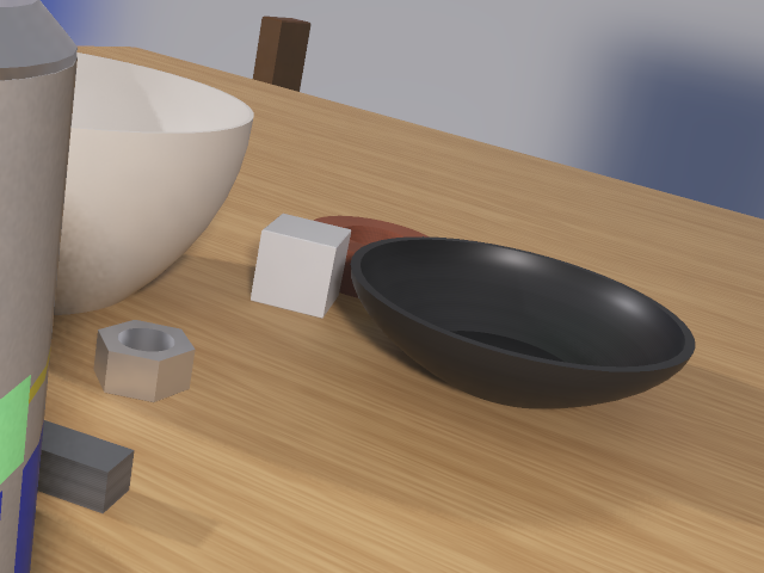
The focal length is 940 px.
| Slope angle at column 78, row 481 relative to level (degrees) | 90 |
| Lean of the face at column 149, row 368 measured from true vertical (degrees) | 0 |
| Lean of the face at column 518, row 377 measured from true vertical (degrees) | 34 |
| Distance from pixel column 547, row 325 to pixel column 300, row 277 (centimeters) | 10.1 |
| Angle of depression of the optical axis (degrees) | 19 |
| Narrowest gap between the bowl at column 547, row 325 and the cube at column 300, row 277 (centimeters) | 0.9 |
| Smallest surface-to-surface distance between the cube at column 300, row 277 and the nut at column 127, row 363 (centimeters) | 7.2 |
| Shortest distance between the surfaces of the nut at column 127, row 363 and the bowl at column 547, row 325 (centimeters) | 6.0 |
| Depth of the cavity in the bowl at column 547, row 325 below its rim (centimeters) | 2.8 |
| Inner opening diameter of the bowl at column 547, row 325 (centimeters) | 11.7 |
